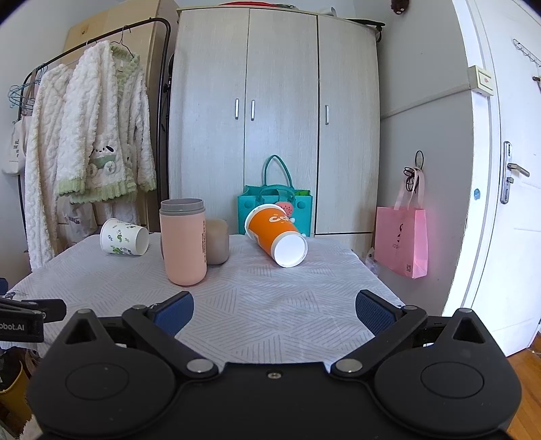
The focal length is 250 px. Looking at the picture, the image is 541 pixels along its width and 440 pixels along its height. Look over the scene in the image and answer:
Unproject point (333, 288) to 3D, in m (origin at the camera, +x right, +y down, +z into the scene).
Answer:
(0.086, 0.074, 0.341)

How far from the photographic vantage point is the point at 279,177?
1.141 metres

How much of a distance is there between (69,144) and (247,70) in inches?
32.55

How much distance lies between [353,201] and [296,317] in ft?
3.564

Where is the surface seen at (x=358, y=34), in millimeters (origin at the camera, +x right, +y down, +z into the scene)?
(473, -1100, 979)

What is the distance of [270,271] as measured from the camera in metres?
0.388

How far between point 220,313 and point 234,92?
3.455 ft

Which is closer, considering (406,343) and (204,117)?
(406,343)

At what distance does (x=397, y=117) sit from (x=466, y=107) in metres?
0.498

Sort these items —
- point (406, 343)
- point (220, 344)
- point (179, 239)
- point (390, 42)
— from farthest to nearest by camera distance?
1. point (390, 42)
2. point (179, 239)
3. point (220, 344)
4. point (406, 343)

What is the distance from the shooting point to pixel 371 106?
1.118 m

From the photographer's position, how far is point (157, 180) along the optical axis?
3.566 feet

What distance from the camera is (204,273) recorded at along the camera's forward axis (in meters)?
0.338

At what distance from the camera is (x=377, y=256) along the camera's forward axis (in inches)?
43.39

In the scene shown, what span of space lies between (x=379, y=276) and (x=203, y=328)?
3.803ft

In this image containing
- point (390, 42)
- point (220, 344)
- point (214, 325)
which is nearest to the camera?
point (220, 344)

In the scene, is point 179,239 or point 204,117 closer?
point 179,239

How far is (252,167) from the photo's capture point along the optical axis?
1120mm

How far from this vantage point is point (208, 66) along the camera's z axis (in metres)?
0.950

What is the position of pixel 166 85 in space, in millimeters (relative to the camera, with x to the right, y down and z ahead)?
(-607, -871, 1174)

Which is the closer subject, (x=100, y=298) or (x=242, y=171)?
(x=100, y=298)

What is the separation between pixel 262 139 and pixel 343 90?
19.52 inches

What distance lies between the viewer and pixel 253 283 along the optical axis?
0.348 meters
